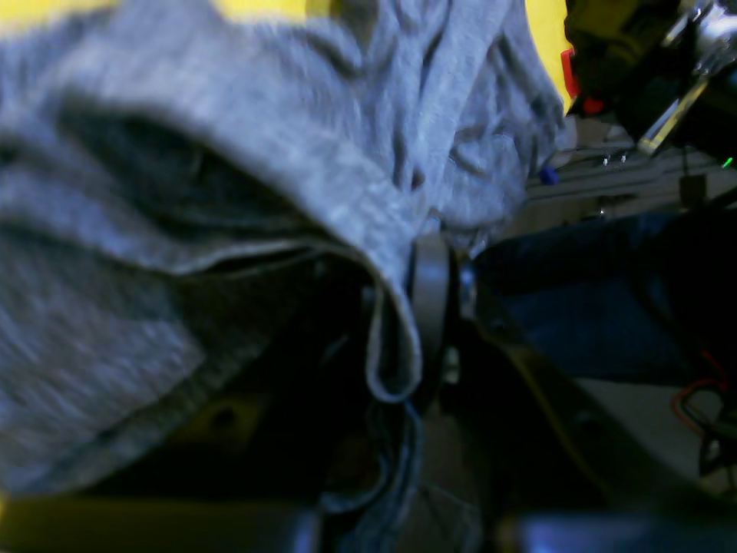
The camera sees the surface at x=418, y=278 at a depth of 0.094 m.
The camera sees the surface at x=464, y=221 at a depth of 0.283 m.
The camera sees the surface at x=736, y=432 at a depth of 0.259 m.
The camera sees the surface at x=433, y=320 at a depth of 0.094 m.
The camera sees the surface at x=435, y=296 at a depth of 0.093 m.
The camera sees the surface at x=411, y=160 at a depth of 0.218 m.
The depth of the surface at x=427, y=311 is 0.093 m.
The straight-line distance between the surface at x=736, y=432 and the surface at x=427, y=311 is 0.308 m.
